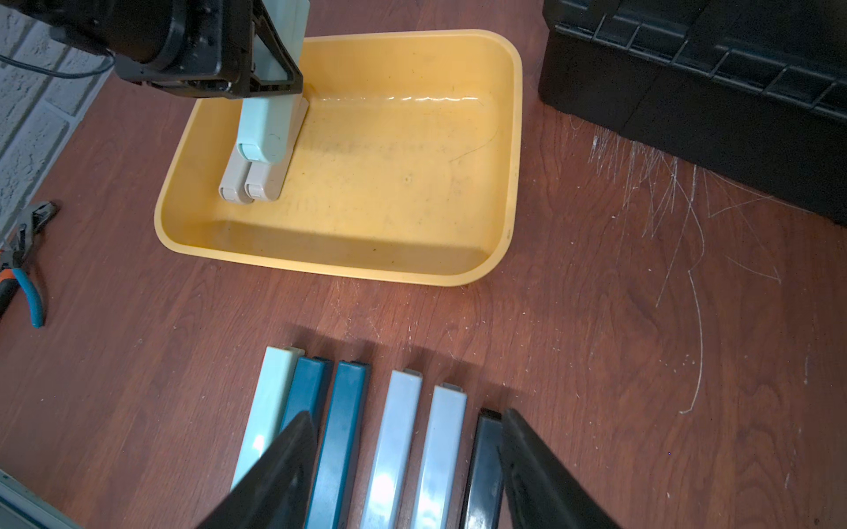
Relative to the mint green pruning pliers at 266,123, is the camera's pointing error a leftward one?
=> no
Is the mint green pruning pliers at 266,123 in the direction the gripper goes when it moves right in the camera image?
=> no
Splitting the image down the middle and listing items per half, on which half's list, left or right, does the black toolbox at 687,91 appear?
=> right
